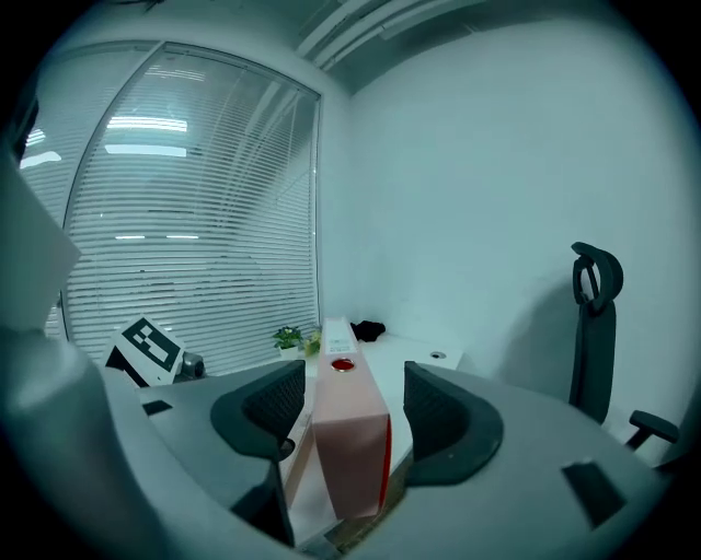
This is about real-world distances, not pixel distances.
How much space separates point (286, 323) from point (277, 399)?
29.23 inches

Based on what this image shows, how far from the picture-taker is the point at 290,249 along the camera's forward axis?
76.9cm

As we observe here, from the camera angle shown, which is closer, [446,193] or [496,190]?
[496,190]

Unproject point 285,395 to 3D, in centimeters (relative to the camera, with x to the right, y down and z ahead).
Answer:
(-3.3, 5.6, 6.9)

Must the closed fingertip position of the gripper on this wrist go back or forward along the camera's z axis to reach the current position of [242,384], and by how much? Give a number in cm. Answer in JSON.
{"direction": "back", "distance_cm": 5.3}

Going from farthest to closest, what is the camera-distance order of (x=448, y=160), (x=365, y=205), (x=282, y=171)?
(x=365, y=205), (x=282, y=171), (x=448, y=160)

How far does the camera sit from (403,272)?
2.655 ft

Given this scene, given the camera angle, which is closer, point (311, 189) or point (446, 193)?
point (446, 193)

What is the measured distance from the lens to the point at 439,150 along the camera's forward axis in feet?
2.036

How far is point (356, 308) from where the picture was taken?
101.6 centimetres

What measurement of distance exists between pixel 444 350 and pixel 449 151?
91.5 cm

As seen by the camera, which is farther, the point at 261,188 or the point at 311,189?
the point at 311,189

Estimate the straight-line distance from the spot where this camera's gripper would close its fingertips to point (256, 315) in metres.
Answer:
0.669

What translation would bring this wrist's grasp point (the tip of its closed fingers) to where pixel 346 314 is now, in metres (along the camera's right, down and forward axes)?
(-0.027, 0.141, 0.848)

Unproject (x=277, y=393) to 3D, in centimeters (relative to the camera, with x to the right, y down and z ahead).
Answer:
(-3.4, 5.1, 6.3)

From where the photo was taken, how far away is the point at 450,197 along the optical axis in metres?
0.623

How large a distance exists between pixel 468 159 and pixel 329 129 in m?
0.866

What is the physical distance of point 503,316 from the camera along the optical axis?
50.6 centimetres

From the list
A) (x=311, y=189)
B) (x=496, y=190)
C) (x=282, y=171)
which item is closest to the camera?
(x=496, y=190)

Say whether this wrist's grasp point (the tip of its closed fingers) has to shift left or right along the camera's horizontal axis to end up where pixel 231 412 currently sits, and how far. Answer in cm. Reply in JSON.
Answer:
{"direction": "left", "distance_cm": 3.1}

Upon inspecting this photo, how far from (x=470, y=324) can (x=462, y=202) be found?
516 mm

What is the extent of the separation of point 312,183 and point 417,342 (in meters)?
1.002

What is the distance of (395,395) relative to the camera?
33.6cm

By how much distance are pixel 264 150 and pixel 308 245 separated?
536 millimetres

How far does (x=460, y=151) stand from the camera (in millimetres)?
558

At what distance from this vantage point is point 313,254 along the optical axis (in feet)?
2.707

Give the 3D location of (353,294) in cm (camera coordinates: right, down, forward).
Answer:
(0.5, 8.2, 100.0)
